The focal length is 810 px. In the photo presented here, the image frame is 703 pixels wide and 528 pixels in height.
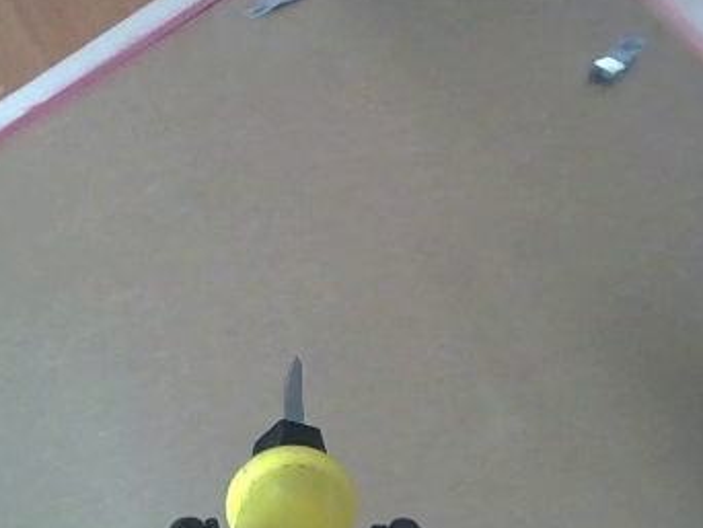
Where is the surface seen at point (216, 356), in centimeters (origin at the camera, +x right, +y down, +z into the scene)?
(-4.7, 3.2, 27.8)

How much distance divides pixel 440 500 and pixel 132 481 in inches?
4.13

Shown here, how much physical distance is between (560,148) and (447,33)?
64 millimetres

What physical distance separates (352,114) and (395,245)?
5.6 centimetres

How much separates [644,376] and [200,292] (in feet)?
0.490

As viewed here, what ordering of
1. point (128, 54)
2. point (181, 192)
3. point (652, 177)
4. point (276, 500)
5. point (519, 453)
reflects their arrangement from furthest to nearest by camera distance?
point (128, 54)
point (181, 192)
point (652, 177)
point (519, 453)
point (276, 500)

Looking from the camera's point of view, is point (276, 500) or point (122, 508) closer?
point (276, 500)

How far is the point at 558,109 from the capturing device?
0.923 feet

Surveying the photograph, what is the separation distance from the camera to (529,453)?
244 millimetres

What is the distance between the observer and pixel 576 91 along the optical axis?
28.2cm

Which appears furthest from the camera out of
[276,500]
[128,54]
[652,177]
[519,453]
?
[128,54]

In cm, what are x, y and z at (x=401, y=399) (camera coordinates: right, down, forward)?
(1.6, 4.3, 25.8)

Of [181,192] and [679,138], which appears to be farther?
[181,192]

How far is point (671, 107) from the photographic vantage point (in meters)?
0.273

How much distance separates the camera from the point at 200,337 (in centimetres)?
28.2

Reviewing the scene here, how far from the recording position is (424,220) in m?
0.278

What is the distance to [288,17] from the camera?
0.325 metres

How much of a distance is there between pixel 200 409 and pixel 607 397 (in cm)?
13.1

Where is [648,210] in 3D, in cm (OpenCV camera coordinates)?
(9.3, -1.7, 26.2)

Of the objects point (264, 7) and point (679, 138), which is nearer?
point (679, 138)

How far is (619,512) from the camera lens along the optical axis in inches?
9.20

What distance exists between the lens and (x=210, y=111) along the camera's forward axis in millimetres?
318

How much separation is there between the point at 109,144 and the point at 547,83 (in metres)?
0.172
